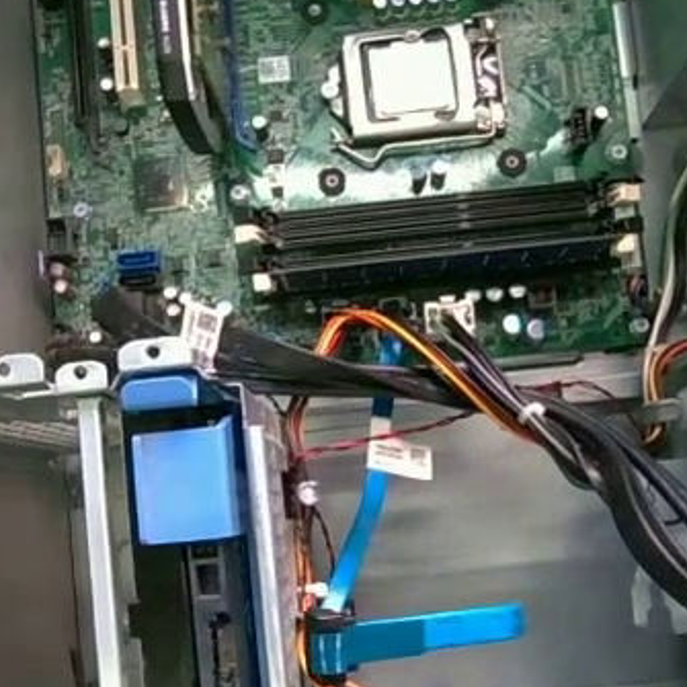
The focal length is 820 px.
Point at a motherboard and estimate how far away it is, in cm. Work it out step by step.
Location: (294, 138)
Opposite edges: (46, 156), (636, 156)
Size in pixels = 636 − 46 = 590 px
True size ≈ 24.3 cm
Distance = focal length × true size / size in pixels = 820 × 24.3 / 590 = 33.8 cm
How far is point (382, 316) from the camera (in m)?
0.290
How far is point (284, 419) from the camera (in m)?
0.278
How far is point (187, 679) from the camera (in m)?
0.192
